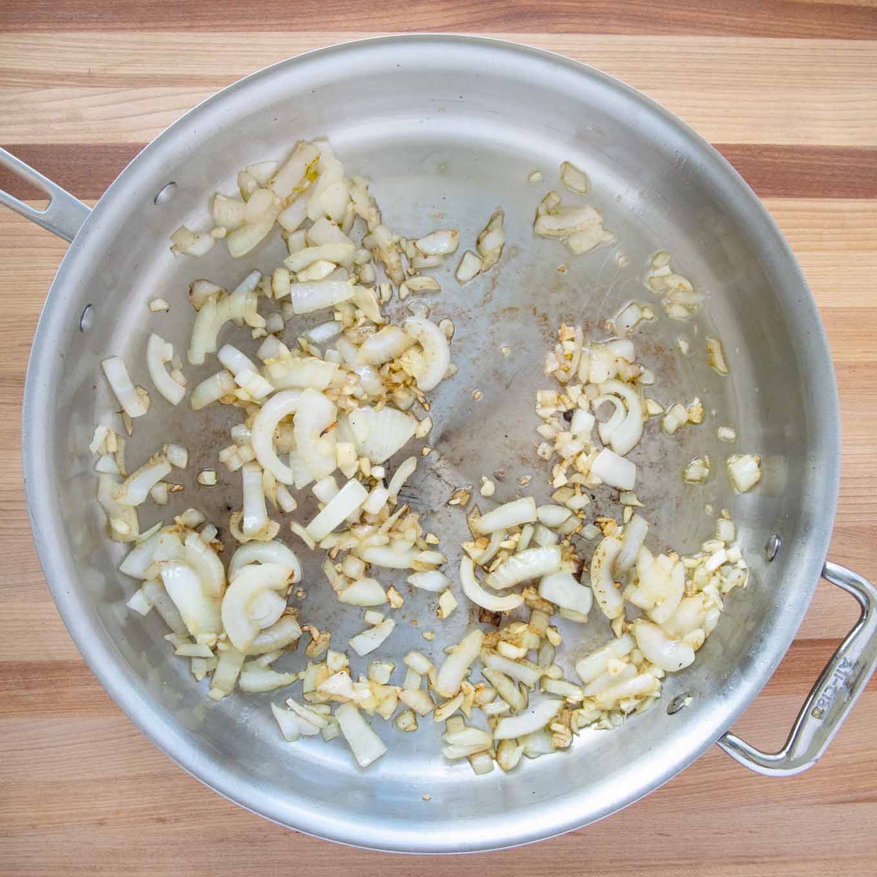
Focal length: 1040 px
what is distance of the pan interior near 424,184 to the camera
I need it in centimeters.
42.2 cm
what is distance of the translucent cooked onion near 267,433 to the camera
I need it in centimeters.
40.5 cm
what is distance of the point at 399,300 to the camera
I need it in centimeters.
42.1 cm
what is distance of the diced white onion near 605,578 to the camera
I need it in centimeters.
41.8 cm
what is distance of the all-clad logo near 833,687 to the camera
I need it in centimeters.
38.9 cm
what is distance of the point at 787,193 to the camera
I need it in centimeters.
42.5 cm
